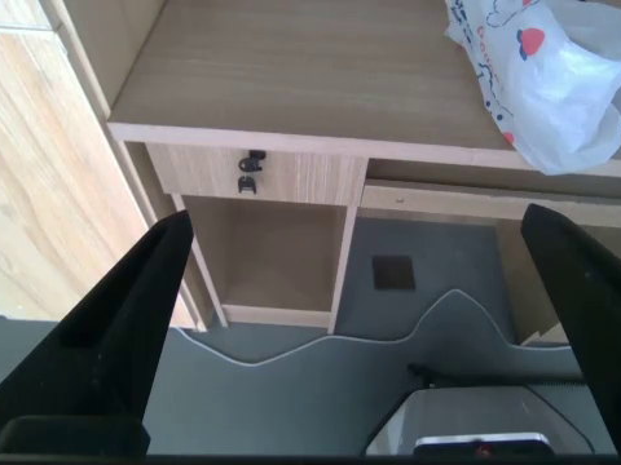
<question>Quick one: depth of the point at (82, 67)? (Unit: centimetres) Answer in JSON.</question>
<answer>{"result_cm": 46.4}</answer>
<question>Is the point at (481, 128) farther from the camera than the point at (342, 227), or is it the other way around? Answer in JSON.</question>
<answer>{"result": "point at (342, 227)"}</answer>
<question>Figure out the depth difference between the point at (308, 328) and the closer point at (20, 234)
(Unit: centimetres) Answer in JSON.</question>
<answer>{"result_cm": 39.9}</answer>
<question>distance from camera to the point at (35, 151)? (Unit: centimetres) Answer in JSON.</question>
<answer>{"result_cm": 55.1}</answer>
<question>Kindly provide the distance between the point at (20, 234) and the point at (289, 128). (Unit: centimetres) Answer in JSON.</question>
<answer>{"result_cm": 51.0}</answer>
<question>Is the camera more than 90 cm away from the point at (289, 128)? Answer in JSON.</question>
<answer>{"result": false}</answer>
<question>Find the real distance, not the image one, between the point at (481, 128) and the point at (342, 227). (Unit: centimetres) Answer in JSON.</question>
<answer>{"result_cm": 29.8}</answer>
